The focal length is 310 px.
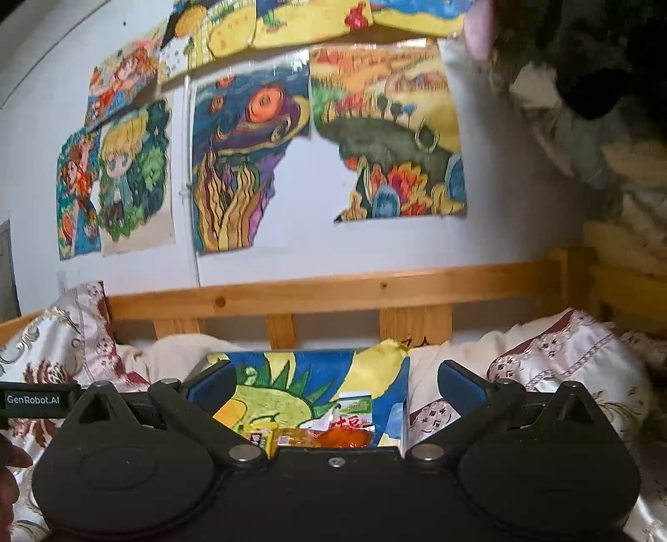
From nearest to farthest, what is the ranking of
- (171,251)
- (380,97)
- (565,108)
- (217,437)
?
(217,437)
(565,108)
(380,97)
(171,251)

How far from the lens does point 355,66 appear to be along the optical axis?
483 mm

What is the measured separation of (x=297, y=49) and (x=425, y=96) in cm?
27.6

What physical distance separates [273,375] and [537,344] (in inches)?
15.44

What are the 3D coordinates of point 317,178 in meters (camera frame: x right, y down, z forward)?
(-0.037, -0.196, 0.536)

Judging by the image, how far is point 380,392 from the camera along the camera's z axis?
0.413m

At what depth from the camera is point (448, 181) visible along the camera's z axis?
50.4 centimetres

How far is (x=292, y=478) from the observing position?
4.9 cm

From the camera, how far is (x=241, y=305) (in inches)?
20.57

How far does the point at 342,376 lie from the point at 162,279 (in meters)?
0.451

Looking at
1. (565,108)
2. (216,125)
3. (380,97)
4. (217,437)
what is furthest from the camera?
(216,125)

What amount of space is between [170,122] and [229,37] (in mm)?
230

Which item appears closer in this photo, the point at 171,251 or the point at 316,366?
the point at 316,366

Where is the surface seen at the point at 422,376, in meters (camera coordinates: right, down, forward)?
(0.116, 0.121, 0.406)

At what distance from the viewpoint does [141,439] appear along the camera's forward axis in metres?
0.052

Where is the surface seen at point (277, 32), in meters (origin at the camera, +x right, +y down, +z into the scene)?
(-0.124, -0.523, 0.470)

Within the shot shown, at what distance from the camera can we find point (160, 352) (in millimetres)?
505

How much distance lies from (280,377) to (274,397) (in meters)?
0.041

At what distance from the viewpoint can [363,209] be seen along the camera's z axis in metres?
0.535

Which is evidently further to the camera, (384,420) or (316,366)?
(316,366)

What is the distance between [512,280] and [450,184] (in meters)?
0.198

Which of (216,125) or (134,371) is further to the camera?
(216,125)

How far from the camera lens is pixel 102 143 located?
0.578 meters
